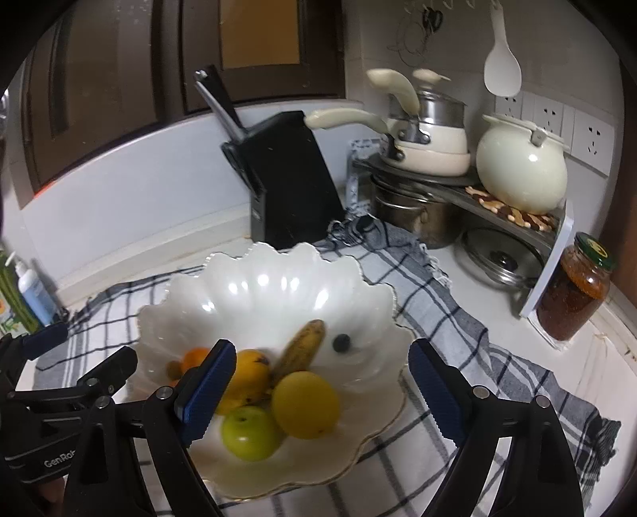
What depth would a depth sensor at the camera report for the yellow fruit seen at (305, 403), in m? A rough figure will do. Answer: Approximately 0.17 meters
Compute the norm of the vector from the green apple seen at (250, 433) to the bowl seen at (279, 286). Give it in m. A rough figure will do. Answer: Approximately 0.19 meters
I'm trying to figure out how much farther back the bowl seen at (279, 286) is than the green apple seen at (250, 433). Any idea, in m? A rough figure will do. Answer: Approximately 0.16 meters
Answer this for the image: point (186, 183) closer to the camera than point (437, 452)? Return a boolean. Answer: False
